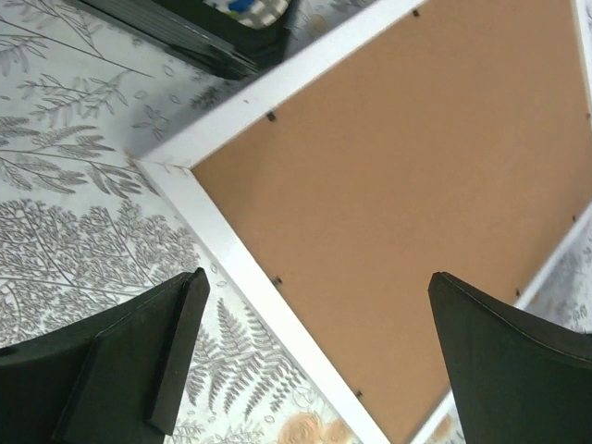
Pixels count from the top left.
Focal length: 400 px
Please report the distance between the lens and the surface at (200, 99). [inches]

approx. 9.3 inches

How far from the camera would you say the surface at (449, 298) is? [inches]

approx. 4.9 inches

Which is nearer to the camera, would you say: the surface at (581, 301) or the surface at (314, 247)?

the surface at (314, 247)

i need the depth for the surface at (2, 241)
[inches]

approx. 7.9 inches

